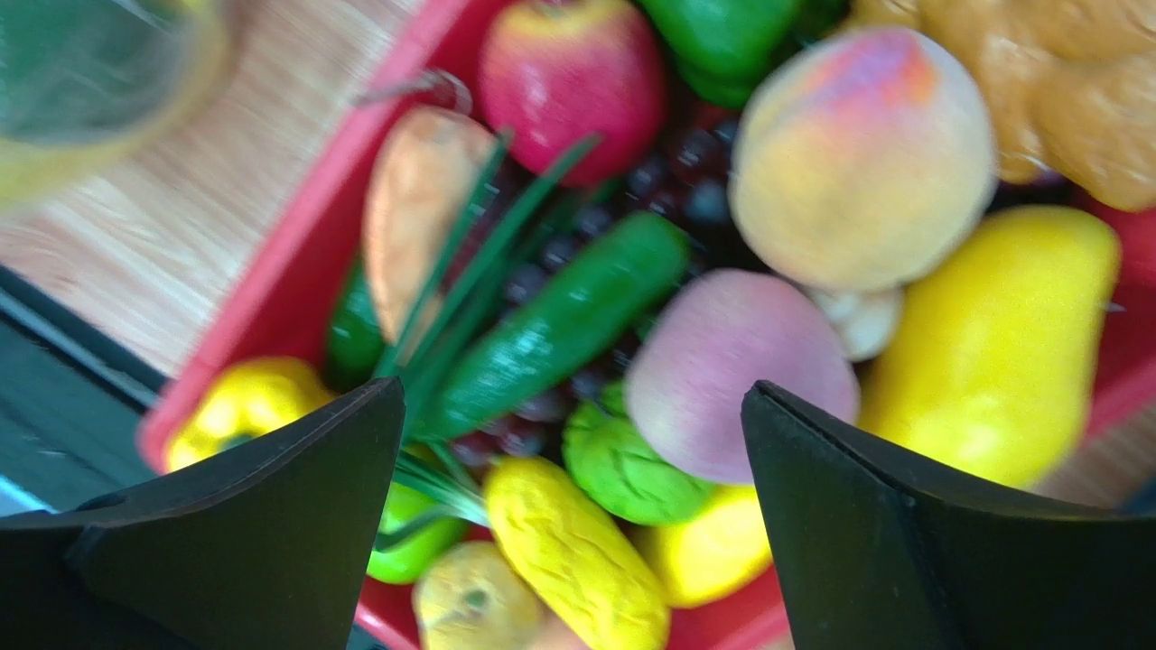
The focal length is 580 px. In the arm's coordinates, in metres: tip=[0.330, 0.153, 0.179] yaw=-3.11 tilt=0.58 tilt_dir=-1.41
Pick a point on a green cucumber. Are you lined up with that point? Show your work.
Green cucumber: at (564, 326)
Where the gripper would land: (585, 320)
Error right in the image ≈ -0.007 m
Error up in the image ≈ -0.002 m
Image right, in the arm's axes = (cos(yaw), sin(yaw)) = (cos(-3.11), sin(-3.11)) = (-1.000, -0.032)
Image up, in the arm's axes = (-sin(yaw), cos(yaw)) = (0.032, -1.000)
Move = error right × image right + error up × image up = -0.007 × (-1.000, -0.032) + (-0.002) × (0.032, -1.000) = (0.007, 0.002) m
Goal = tip + move = (0.330, 0.153) + (0.007, 0.002) = (0.337, 0.155) m
Length of the move = √(0.007² + 0.002²) = 0.007 m
Lined up (within 0.02 m)? 0.007 < 0.02, so yes
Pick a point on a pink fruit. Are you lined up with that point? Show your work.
Pink fruit: at (731, 372)
Where the gripper would land: (585, 320)
Error right in the image ≈ 0.047 m
Error up in the image ≈ -0.007 m
Image right, in the arm's axes = (cos(yaw), sin(yaw)) = (cos(-3.11), sin(-3.11)) = (-1.000, -0.032)
Image up, in the arm's axes = (-sin(yaw), cos(yaw)) = (0.032, -1.000)
Move = error right × image right + error up × image up = 0.047 × (-1.000, -0.032) + (-0.007) × (0.032, -1.000) = (-0.047, 0.005) m
Goal = tip + move = (0.330, 0.153) + (-0.047, 0.005) = (0.283, 0.158) m
Length of the move = √((-0.047)² + 0.005²) = 0.047 m
Lined up (within 0.02 m)? 0.047 ≥ 0.02, so no
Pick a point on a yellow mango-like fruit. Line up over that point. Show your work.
Yellow mango-like fruit: at (998, 346)
Where the gripper would land: (585, 320)
Error right in the image ≈ 0.139 m
Error up in the image ≈ -0.005 m
Image right, in the arm's axes = (cos(yaw), sin(yaw)) = (cos(-3.11), sin(-3.11)) = (-1.000, -0.032)
Image up, in the arm's axes = (-sin(yaw), cos(yaw)) = (0.032, -1.000)
Move = error right × image right + error up × image up = 0.139 × (-1.000, -0.032) + (-0.005) × (0.032, -1.000) = (-0.139, 0.001) m
Goal = tip + move = (0.330, 0.153) + (-0.139, 0.001) = (0.191, 0.154) m
Length of the move = √((-0.139)² + 0.001²) = 0.139 m
Lined up already (within 0.02 m)? 0.139 ≥ 0.02, so no
